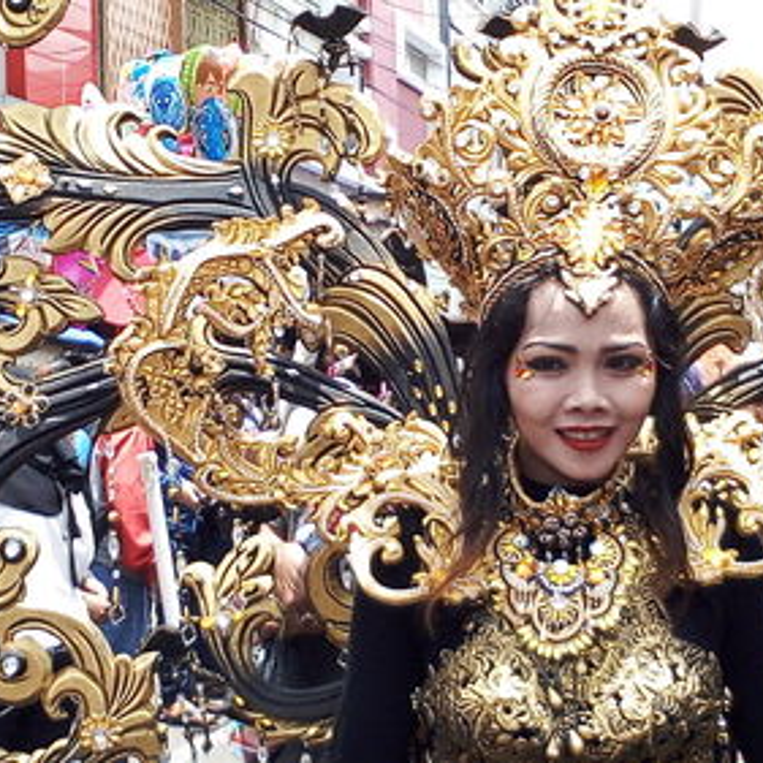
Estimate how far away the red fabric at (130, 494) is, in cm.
493.0
